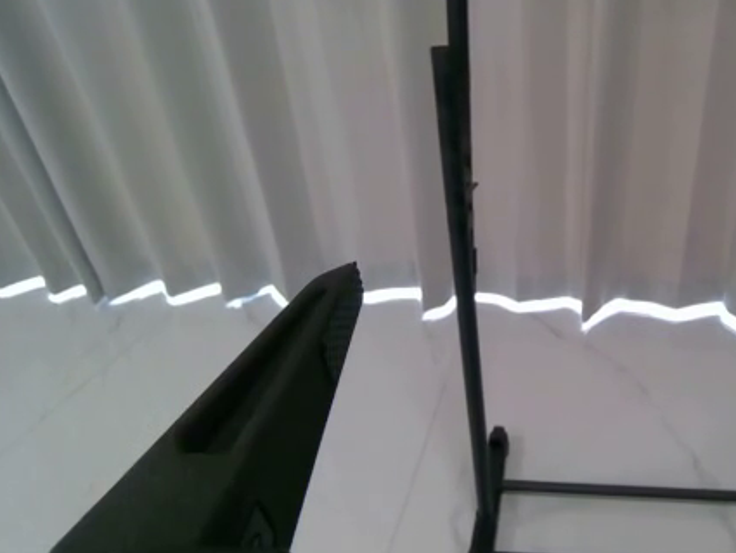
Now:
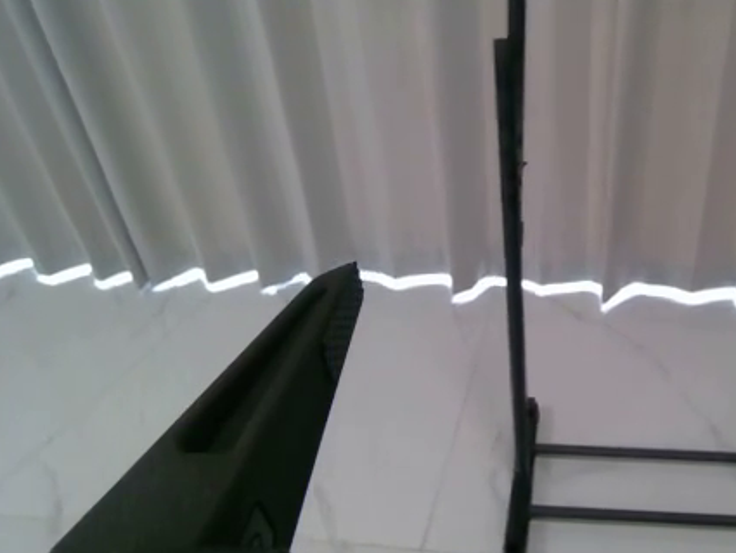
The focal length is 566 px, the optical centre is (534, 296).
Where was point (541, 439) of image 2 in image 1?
[509, 474]
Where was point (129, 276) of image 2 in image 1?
[83, 290]
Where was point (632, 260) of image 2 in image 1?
[614, 275]
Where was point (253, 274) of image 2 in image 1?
[216, 287]
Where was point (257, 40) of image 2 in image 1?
[209, 42]
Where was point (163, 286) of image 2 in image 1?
[121, 300]
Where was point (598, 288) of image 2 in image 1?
[578, 305]
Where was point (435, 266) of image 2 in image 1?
[407, 279]
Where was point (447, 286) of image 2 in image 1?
[418, 302]
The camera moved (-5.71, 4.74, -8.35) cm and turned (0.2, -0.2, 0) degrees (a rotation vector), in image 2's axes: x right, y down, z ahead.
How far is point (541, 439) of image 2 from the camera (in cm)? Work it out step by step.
Match in image 1: (509, 474)
Lens distortion: small
Without the rotation = (509, 474) rotated by (-0.2, 0.2, 0) degrees = (511, 476)
Parallax in y = 476 - 439 = 37 px
Pixels from centre = 476 - 296 = 180 px
Depth = (focal length * move down - pixels from centre * move ahead) / parallax = (566 * 4.74 - 180 * (-8.35)) / 37 = (2682.84 - (-1503)) / 37 = 4185.84 / 37 = 113.1 cm
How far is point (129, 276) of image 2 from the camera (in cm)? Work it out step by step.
Match in image 1: (83, 290)
Lens distortion: too large to triangulate
Depth ~ 162.4 cm
